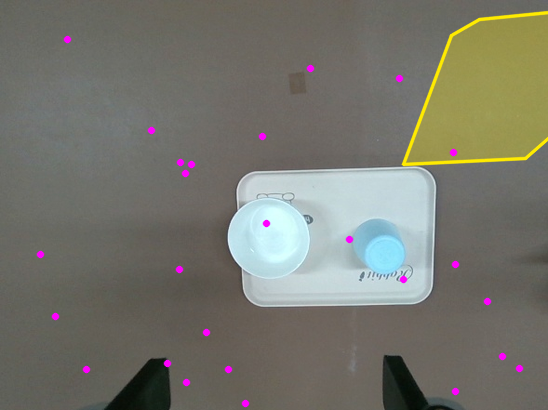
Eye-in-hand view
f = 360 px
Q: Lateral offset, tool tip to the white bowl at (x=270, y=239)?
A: left: 1.5 in
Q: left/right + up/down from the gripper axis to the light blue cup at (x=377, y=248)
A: right: 4.5 in, then up: 0.2 in
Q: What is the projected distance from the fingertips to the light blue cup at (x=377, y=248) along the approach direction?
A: 12.8 in
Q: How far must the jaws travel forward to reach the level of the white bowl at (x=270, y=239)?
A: 15.9 in
